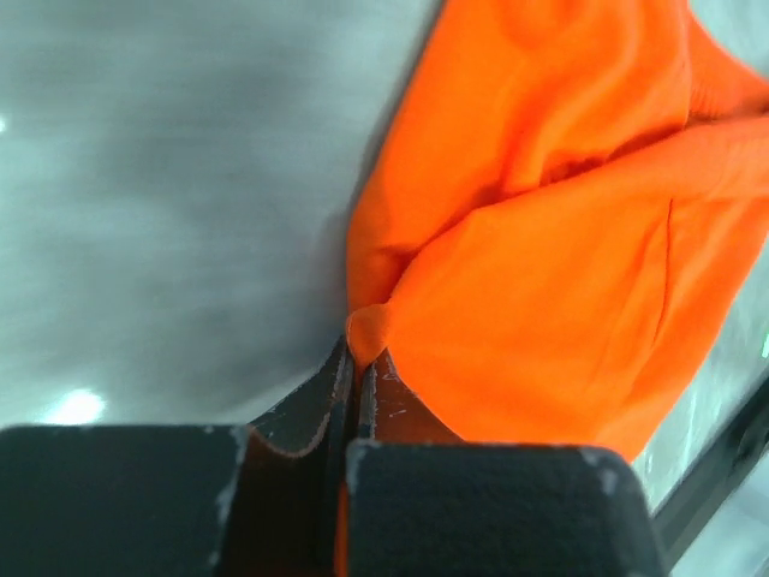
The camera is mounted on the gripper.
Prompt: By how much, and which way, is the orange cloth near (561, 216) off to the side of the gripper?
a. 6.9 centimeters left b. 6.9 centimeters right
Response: b

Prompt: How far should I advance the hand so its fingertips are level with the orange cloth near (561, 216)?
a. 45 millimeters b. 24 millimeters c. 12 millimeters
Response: a

